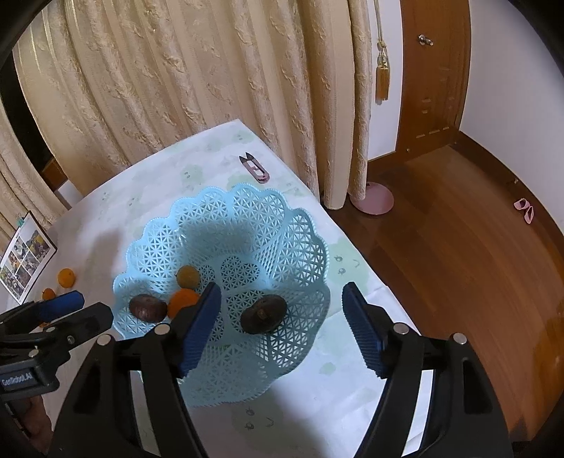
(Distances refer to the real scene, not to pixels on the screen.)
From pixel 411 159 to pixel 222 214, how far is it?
1.659 metres

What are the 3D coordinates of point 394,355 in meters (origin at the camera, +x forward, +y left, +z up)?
(0.062, -0.042, -0.046)

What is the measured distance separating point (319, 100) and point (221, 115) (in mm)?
373

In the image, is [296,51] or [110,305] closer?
[110,305]

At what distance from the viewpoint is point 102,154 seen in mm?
519

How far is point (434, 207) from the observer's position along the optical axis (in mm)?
1091

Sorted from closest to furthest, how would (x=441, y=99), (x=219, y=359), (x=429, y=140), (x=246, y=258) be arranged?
(x=219, y=359) → (x=246, y=258) → (x=441, y=99) → (x=429, y=140)

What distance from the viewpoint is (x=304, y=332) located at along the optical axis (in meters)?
0.141

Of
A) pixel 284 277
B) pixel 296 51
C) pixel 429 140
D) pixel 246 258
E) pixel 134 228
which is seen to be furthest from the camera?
pixel 429 140

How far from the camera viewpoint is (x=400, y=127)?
3.634ft

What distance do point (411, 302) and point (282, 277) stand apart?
89.4 cm

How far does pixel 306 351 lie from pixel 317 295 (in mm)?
46

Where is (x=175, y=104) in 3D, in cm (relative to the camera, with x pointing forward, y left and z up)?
(55.9, 34.3, 41.2)

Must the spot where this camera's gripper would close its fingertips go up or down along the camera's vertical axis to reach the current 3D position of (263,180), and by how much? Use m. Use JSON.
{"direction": "up", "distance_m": 0.109}

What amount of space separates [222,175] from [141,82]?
540 mm

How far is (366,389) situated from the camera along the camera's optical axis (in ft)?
0.435

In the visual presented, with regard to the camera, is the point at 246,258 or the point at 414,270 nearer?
the point at 246,258

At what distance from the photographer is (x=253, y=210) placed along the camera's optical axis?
0.745 feet

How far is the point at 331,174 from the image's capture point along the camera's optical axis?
3.102ft

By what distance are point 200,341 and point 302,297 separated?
104mm

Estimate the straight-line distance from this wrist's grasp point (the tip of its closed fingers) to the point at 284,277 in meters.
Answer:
0.072

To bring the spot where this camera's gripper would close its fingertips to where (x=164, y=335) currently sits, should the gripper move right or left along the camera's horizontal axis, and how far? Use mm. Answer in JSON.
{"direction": "left", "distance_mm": 46}

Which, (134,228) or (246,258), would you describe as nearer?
(246,258)

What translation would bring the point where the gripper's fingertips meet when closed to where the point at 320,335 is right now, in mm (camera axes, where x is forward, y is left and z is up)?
(42, -35, -55)

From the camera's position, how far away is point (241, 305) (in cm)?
19.8

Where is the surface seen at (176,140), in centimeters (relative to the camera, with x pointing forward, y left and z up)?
(68.5, 38.1, 33.6)

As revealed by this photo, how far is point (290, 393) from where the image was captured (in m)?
0.142
